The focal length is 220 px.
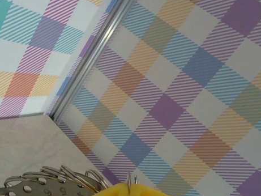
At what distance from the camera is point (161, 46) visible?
0.725 m

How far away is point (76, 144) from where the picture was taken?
2.877 ft

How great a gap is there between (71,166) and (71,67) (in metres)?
0.346

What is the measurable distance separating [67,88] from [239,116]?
1.964ft

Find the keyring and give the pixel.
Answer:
(129, 179)

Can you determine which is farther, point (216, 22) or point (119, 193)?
point (216, 22)

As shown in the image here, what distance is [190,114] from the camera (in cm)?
69.3

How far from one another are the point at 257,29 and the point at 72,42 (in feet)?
1.775

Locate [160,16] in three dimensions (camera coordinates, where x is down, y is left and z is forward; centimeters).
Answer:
(-25.9, -9.5, 72.4)

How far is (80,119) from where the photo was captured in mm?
867

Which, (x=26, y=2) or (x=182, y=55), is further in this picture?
(x=182, y=55)

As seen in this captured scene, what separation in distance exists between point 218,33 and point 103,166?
0.595m

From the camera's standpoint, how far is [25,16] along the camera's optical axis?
53.3 cm

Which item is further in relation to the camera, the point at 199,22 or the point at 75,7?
the point at 199,22

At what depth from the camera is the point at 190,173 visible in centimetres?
69.6

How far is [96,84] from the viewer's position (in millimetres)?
832

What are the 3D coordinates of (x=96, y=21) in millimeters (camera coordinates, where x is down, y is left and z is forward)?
(-249, 112, 744)

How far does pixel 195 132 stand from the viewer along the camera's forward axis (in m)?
0.688
